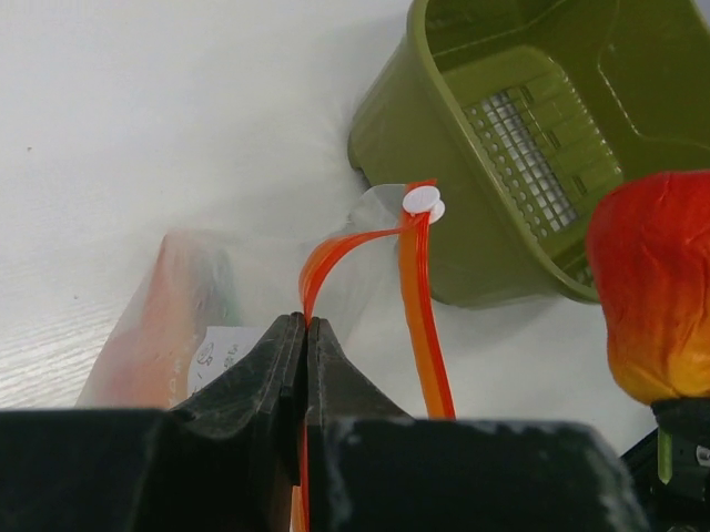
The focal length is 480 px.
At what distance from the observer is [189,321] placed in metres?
0.372

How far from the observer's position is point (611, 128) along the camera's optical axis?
2.028 ft

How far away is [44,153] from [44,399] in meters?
0.189

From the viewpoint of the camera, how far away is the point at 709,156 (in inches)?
21.44

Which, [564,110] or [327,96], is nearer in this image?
[327,96]

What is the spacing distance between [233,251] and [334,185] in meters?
0.124

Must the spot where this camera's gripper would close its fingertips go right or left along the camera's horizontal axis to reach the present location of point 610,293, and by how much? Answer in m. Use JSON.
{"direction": "right", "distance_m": 0.096}

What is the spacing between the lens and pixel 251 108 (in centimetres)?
45.2

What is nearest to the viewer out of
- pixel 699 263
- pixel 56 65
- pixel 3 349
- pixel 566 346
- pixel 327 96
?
pixel 699 263

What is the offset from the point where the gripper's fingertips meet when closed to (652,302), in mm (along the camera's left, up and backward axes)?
(-104, 7, 0)

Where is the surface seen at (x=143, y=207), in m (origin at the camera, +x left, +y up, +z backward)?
(0.175, 0.048, -0.386)

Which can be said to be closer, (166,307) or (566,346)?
(166,307)

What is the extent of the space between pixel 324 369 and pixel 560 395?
49.8cm

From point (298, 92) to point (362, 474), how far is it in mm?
490

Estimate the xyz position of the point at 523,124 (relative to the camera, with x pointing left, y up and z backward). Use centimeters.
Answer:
(-19.7, 16.7, -58.2)

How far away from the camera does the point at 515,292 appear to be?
0.384 metres

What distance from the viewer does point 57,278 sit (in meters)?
0.344

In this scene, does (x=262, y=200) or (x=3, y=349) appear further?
(x=262, y=200)

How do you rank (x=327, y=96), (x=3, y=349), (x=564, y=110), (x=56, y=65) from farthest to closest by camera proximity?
(x=564, y=110), (x=327, y=96), (x=56, y=65), (x=3, y=349)

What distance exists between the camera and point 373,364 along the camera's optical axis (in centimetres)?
44.0

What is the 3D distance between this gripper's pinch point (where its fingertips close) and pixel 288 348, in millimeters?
35

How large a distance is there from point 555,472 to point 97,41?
19.21 inches

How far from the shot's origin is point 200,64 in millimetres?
441

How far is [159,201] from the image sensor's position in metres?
0.392

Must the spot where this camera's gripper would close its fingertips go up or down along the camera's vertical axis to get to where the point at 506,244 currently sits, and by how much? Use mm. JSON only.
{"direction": "up", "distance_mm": 33}

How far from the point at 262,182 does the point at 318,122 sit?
0.306 ft

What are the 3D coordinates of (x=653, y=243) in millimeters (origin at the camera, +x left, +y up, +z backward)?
(-88, 7, -147)
